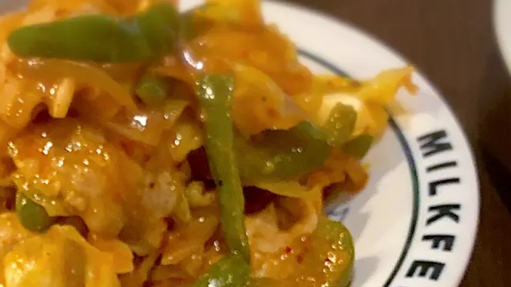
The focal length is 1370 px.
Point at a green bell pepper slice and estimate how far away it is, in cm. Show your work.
Position in the image: (224, 157)
Edge pixels: (210, 75), (247, 261)
Apparent span = sqrt((247 - 210)**2 + (261 - 75)**2) = 190 px
Physical span ~ 5.6 cm
Distance from the camera = focal length * physical span / apparent span = 1370 * 5.6 / 190 = 40.4 cm
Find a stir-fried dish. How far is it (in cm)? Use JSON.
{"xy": [128, 178], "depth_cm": 39.5}
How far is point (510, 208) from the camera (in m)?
0.44
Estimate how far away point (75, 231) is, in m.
0.40
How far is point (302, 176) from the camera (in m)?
0.42
